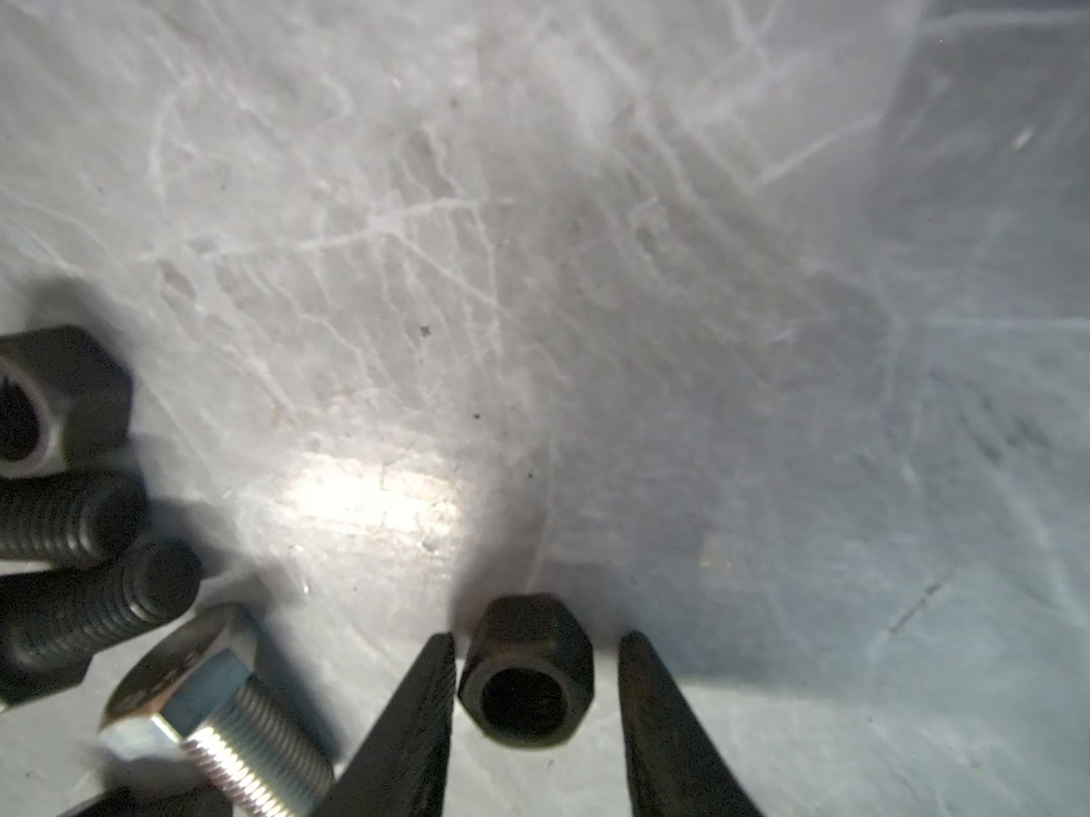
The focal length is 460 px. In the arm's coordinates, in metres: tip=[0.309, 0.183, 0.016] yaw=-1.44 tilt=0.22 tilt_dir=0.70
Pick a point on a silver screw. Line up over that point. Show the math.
Silver screw: pixel (215, 722)
Spot straight below the gripper: (530, 658)
Gap right in the picture ≈ -0.062 m
Gap up in the picture ≈ -0.009 m
Picture right, in the arm's axes = (cos(yaw), sin(yaw)) = (cos(-1.44), sin(-1.44)) = (0.130, -0.991)
Picture up, in the arm's axes = (-sin(yaw), cos(yaw)) = (0.991, 0.130)
Move = gap right × picture right + gap up × picture up = -0.062 × (0.130, -0.991) + (-0.009) × (0.991, 0.130) = (-0.017, 0.060) m
Goal = tip + move = (0.309, 0.183) + (-0.017, 0.060) = (0.292, 0.243) m
Length of the move = √((-0.017)² + 0.060²) = 0.062 m
Lined up already (within 0.02 m)? 0.062 ≥ 0.02, so no
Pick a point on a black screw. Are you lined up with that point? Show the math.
Black screw: pixel (3, 516)
Spot straight below the gripper: (530, 658)
Gap right in the picture ≈ -0.096 m
Gap up in the picture ≈ 0.032 m
Picture right, in the arm's axes = (cos(yaw), sin(yaw)) = (cos(-1.44), sin(-1.44)) = (0.130, -0.991)
Picture up, in the arm's axes = (-sin(yaw), cos(yaw)) = (0.991, 0.130)
Move = gap right × picture right + gap up × picture up = -0.096 × (0.130, -0.991) + 0.032 × (0.991, 0.130) = (0.019, 0.099) m
Goal = tip + move = (0.309, 0.183) + (0.019, 0.099) = (0.328, 0.282) m
Length of the move = √(0.019² + 0.099²) = 0.101 m
Lined up (within 0.02 m)? 0.101 ≥ 0.02, so no
